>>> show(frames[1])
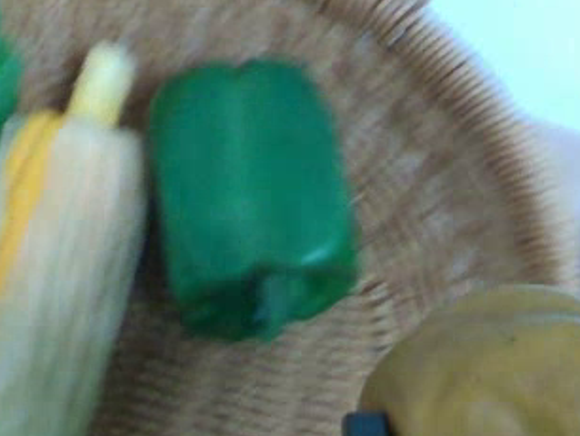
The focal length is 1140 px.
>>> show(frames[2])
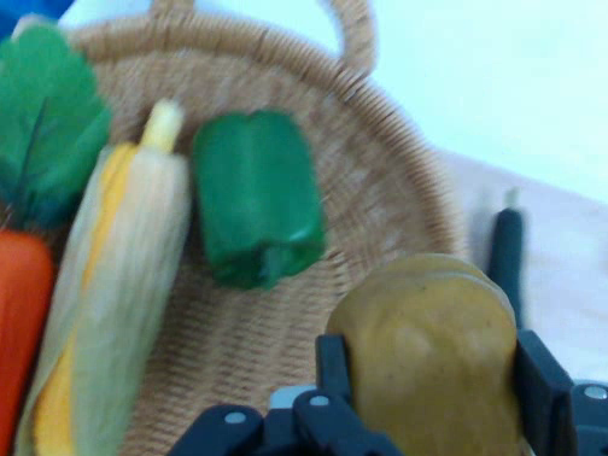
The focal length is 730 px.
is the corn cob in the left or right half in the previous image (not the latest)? left
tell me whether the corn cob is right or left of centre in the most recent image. left
